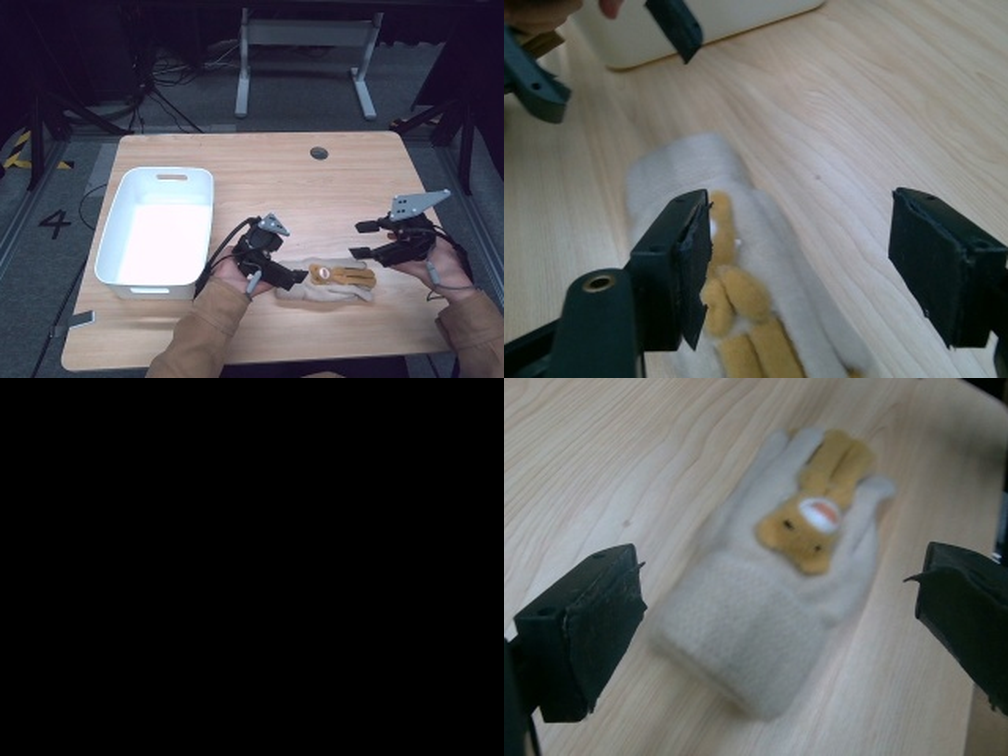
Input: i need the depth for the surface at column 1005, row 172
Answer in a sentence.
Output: Relative to the camera, the surface at column 1005, row 172 sits at a depth of 9.4 in.
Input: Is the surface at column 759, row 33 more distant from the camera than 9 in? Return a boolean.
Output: true
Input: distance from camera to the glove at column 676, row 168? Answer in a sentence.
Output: The camera's distance to the glove at column 676, row 168 comes out to 9.1 in.
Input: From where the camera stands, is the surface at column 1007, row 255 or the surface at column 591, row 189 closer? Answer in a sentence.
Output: Checking the surface at column 1007, row 255 against the surface at column 591, row 189, the one with less depth is the surface at column 1007, row 255.
